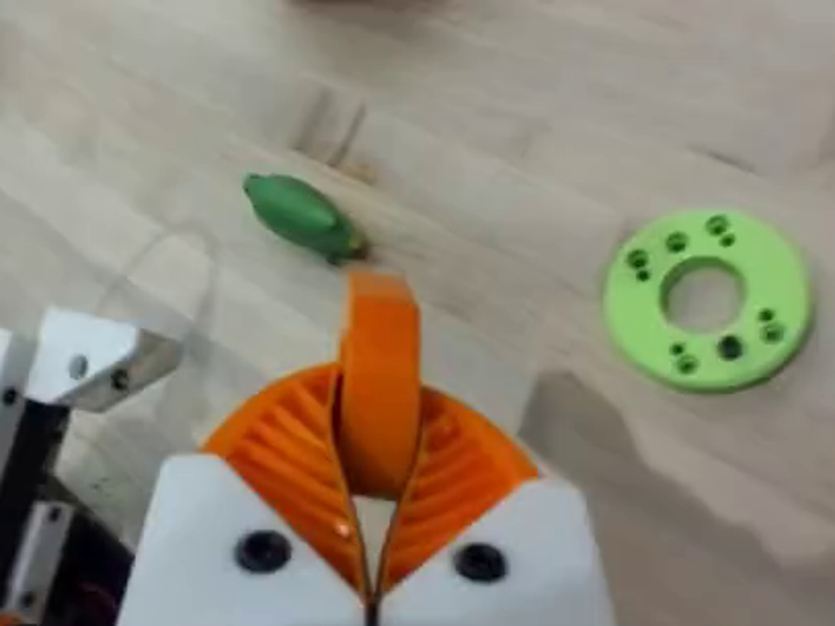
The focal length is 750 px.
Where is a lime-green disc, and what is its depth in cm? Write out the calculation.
Pixel: (721, 360)
Endpoints: (707, 212), (707, 390)
Span in pixels = 390 - 212 = 178 px
Real span ≈ 8.5 cm
Depth = focal length * real span / span in pixels = 750 * 8.5 / 178 = 35.8 cm
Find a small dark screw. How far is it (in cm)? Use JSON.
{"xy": [479, 561], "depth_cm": 14.1}
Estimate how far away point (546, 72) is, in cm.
43.0
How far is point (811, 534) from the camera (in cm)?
32.7
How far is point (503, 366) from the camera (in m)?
0.407
